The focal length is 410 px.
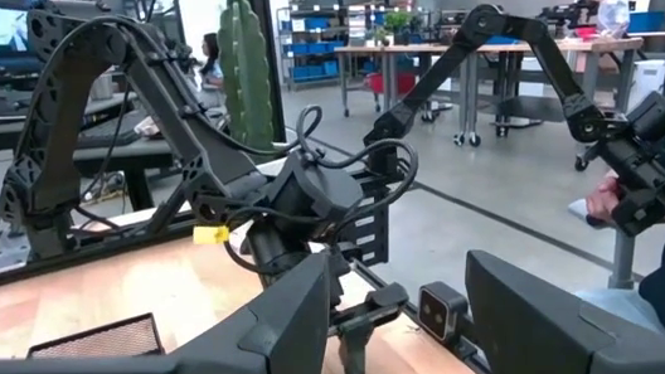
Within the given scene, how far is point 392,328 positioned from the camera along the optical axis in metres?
0.437

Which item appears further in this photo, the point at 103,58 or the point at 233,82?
the point at 233,82

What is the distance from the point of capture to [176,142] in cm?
41.3

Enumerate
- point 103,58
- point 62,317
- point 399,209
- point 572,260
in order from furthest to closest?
point 399,209
point 572,260
point 62,317
point 103,58

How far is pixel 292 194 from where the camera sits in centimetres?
36.1

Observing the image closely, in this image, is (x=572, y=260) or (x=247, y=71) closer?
(x=247, y=71)

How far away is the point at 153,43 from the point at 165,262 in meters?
0.333

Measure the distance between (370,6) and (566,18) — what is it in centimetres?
250.7

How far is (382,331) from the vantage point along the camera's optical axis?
0.434m

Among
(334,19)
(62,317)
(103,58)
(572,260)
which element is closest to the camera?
(103,58)

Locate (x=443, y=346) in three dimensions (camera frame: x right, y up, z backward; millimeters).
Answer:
(113, -162, -404)

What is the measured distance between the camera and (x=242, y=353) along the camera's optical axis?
0.192ft

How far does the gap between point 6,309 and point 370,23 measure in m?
5.325

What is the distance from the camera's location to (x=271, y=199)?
382 mm

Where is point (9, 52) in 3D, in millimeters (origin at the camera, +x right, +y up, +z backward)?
(-948, 396, -1254)

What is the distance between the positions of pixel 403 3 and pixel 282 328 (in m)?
6.004

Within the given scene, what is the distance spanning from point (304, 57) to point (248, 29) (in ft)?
17.881

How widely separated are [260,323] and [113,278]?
1.972 feet

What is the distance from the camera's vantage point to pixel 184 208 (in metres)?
0.752

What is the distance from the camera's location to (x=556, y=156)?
11.829 ft

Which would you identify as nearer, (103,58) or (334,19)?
(103,58)

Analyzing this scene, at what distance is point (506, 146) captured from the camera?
13.174 feet

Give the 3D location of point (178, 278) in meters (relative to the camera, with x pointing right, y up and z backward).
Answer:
(-0.212, -0.127, -0.572)
